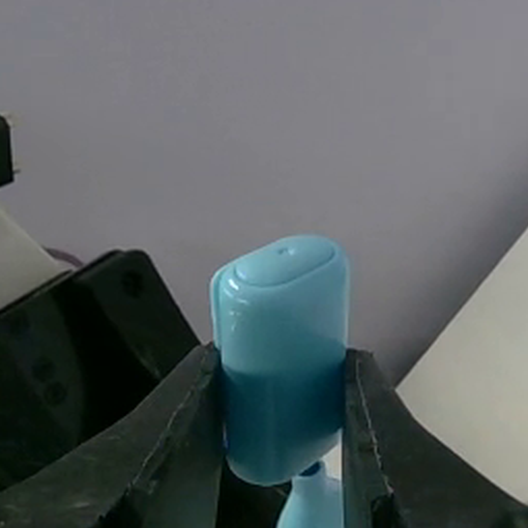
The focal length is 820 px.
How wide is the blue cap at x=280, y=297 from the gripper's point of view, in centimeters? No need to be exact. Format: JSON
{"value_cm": 2}

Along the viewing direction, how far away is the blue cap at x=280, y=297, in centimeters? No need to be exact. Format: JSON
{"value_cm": 13}

